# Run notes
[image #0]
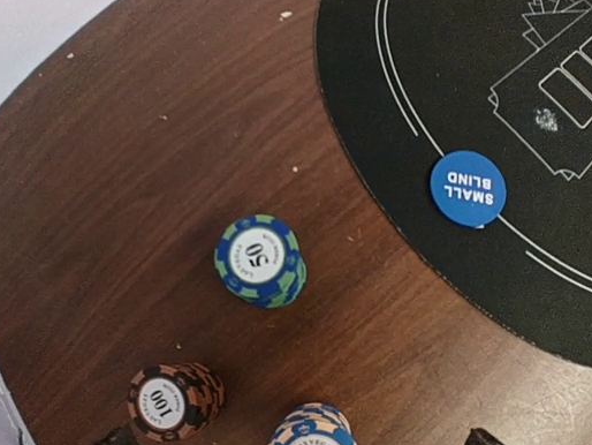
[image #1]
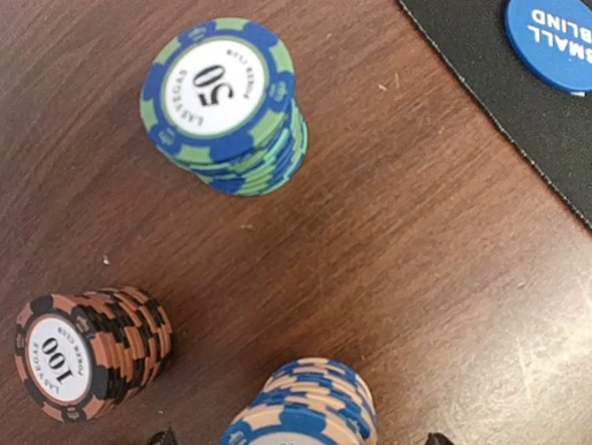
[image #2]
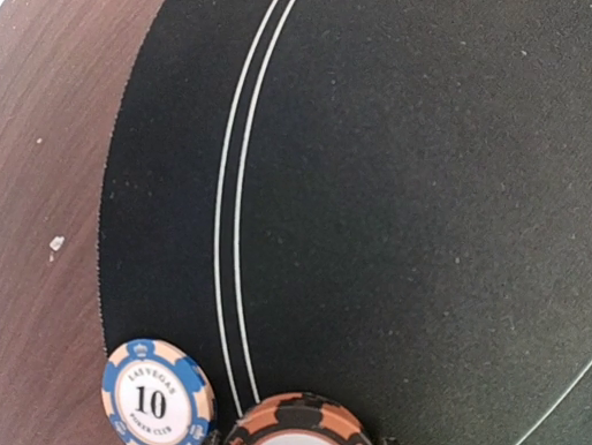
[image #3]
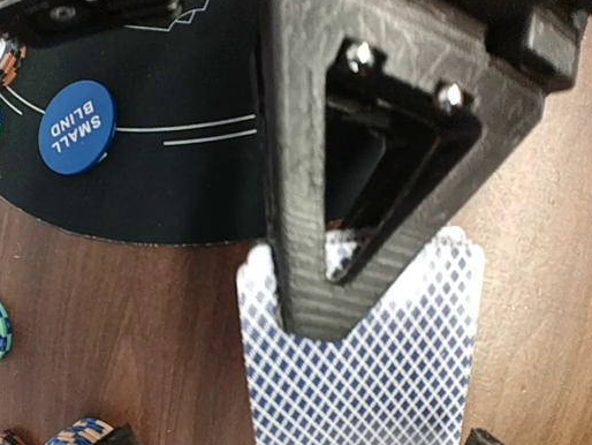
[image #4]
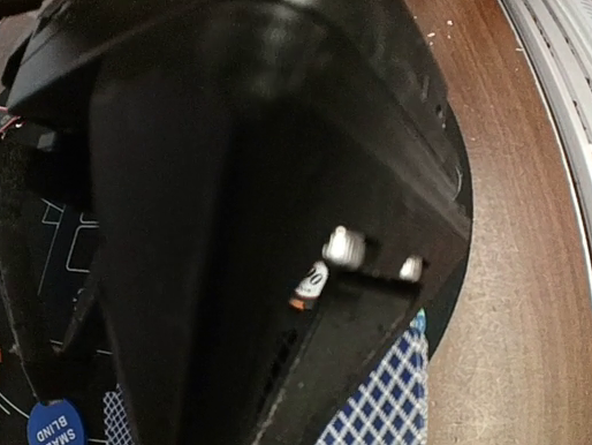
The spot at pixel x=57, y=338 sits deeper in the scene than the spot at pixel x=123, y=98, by 18 cm.
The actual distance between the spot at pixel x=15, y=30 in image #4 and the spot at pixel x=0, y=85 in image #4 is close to 14 cm.
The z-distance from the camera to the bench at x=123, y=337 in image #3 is 17 cm.
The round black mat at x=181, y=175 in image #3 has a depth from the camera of 17 cm.
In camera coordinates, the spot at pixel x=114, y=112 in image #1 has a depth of 14 cm.
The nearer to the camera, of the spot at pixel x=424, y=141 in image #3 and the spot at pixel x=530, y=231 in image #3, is the spot at pixel x=424, y=141 in image #3.
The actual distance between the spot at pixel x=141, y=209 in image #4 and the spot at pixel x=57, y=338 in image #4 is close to 24 cm.
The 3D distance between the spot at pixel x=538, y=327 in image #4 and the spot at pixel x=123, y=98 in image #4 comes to 23 cm.
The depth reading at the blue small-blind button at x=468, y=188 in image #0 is 22 cm.
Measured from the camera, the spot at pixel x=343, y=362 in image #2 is 10 cm away.
